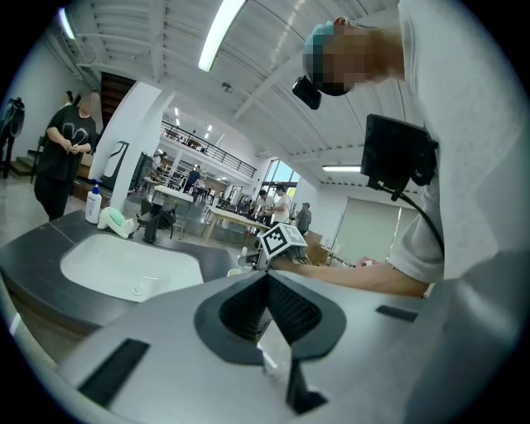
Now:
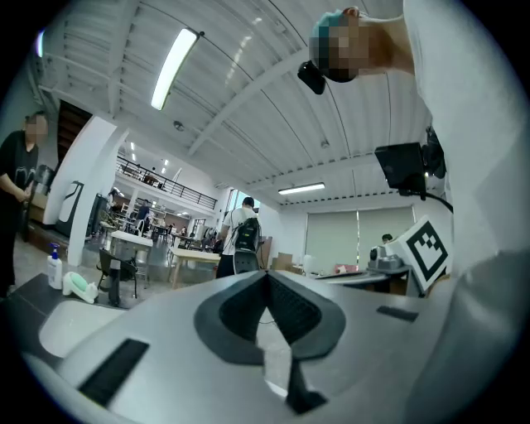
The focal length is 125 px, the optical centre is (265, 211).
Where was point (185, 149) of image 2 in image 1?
[232, 112]
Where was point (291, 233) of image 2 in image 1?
[326, 215]
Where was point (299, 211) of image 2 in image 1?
[339, 193]
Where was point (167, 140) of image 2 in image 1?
[213, 103]
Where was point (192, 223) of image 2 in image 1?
[230, 188]
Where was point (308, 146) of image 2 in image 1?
[363, 122]
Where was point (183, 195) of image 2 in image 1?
[224, 160]
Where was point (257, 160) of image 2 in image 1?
[305, 130]
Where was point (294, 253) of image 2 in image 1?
[324, 235]
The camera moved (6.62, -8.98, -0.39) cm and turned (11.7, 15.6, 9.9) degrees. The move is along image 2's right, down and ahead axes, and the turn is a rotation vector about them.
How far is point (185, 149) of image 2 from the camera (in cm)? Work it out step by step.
Match in image 1: (232, 112)
Lens distortion: too large to triangulate
Estimated depth ≈ 228.3 cm
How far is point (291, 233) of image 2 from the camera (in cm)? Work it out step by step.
Match in image 1: (326, 215)
Lens distortion: small
With the camera's turn undone = (326, 215) rotated by (-11.7, -15.6, -9.9) degrees = (291, 232)
Parallax in y = 232 − 233 = -1 px, too small to triangulate
Estimated depth ≈ 425.9 cm
